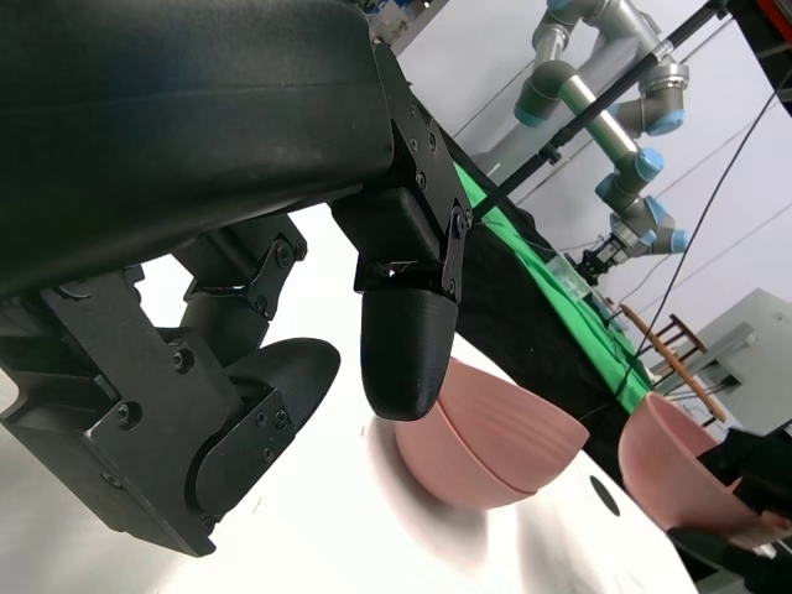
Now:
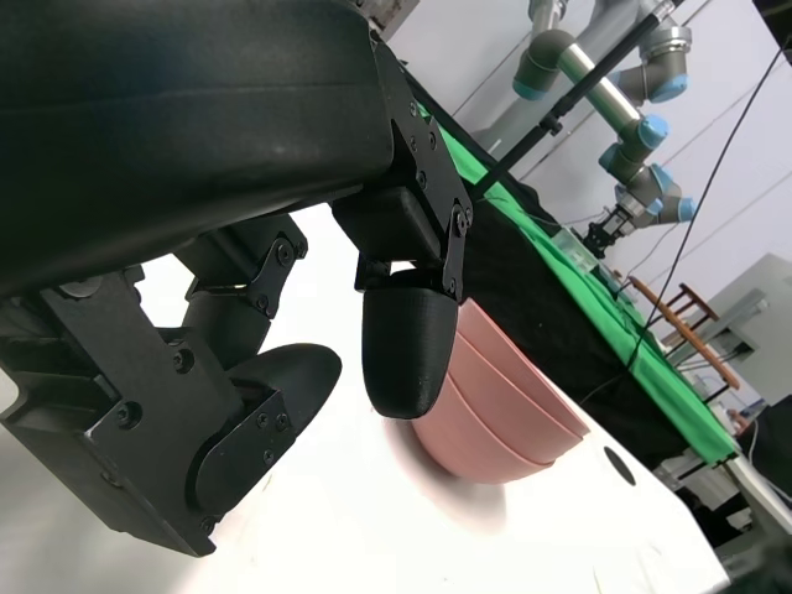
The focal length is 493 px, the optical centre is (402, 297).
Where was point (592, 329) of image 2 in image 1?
[582, 356]
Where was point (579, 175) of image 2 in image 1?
[575, 202]
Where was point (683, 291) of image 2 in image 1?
[673, 322]
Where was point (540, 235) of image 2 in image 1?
[535, 261]
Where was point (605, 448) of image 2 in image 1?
[591, 477]
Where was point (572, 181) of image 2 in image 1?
[568, 207]
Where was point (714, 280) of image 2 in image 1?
[704, 312]
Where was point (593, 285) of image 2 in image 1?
[585, 312]
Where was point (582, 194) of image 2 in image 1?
[577, 222]
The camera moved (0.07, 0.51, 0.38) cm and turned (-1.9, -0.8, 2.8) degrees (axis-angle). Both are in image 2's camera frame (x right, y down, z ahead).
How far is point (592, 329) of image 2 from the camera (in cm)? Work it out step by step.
In image 1: (582, 356)
Lens distortion: small
With the camera's turn undone = (582, 356) rotated by (1.9, 0.8, -2.8) degrees = (592, 331)
Shift in y = 331 − 329 = 2 px, too small to triangulate
Estimated depth ≈ 98.9 cm
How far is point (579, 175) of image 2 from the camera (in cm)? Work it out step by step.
In image 1: (575, 202)
Lens distortion: small
With the camera's turn undone = (575, 202) rotated by (1.9, 0.8, -2.8) degrees = (579, 176)
Shift in y = 176 − 175 = 1 px, too small to triangulate
Estimated depth ≈ 202.5 cm
